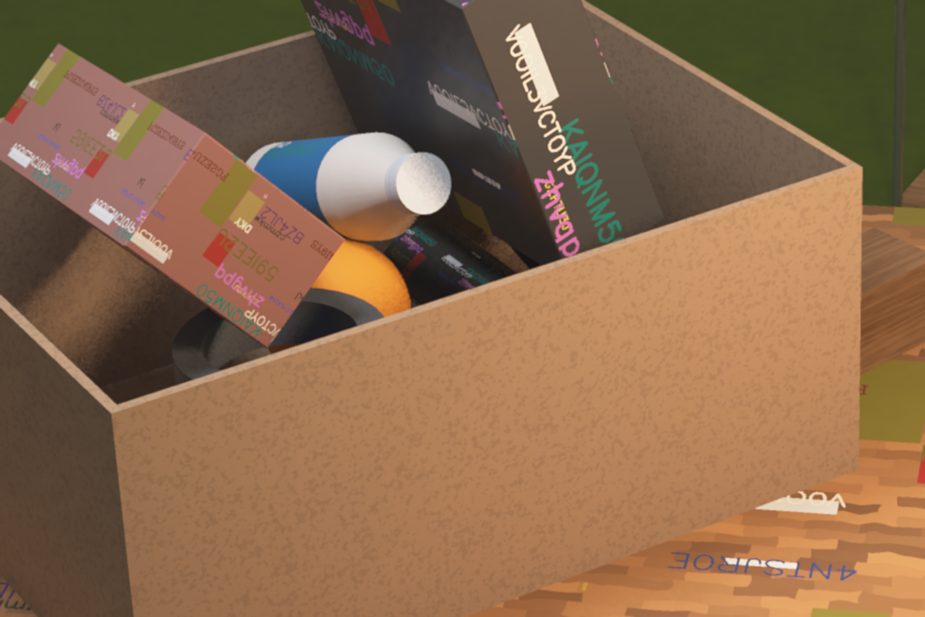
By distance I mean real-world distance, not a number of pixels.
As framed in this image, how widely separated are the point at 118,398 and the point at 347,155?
8.23 inches

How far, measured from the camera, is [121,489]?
4.894 feet

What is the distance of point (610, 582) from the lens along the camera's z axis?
1647 millimetres

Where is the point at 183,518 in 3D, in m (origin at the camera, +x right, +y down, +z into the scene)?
(-0.123, 0.093, 1.516)

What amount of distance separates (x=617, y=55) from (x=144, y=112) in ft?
0.993

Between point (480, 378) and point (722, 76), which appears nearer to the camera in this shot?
point (480, 378)

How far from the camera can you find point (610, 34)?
1.809 m

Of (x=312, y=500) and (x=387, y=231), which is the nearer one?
(x=312, y=500)

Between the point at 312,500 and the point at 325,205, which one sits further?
the point at 325,205

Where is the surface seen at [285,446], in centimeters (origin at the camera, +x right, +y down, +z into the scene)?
(-7.9, 6.2, 153.0)

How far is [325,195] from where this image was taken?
171.2 centimetres

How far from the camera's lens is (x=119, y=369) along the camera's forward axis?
6.009 ft

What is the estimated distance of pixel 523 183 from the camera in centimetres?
164.5

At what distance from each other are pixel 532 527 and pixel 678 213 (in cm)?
24.5

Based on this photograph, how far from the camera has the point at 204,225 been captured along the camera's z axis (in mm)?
1589

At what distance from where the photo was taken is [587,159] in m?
1.649

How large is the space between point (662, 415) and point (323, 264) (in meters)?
0.178
